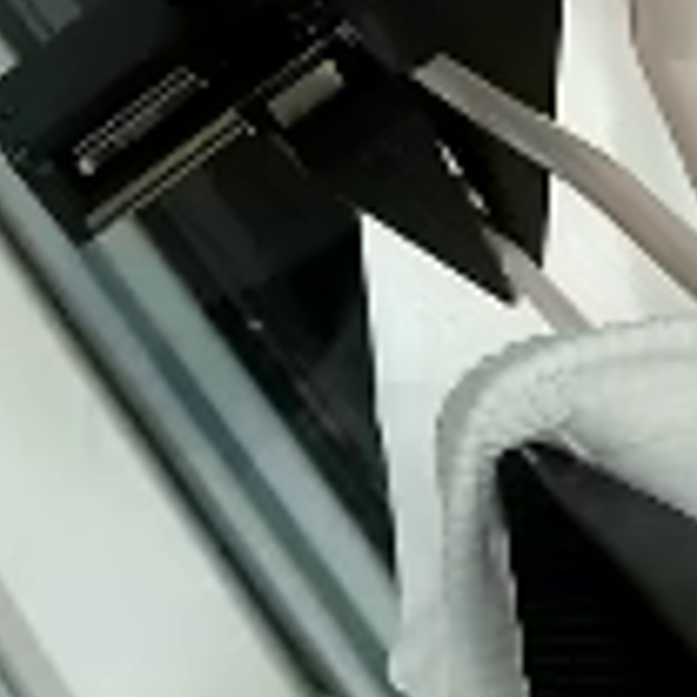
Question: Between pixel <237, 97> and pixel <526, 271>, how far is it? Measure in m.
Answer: 0.088m

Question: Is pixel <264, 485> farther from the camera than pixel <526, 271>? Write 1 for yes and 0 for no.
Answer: 1

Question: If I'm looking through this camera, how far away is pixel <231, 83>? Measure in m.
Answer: 0.280m

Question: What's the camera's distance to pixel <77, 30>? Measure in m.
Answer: 0.297m

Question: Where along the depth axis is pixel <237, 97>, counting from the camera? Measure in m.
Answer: 0.281m

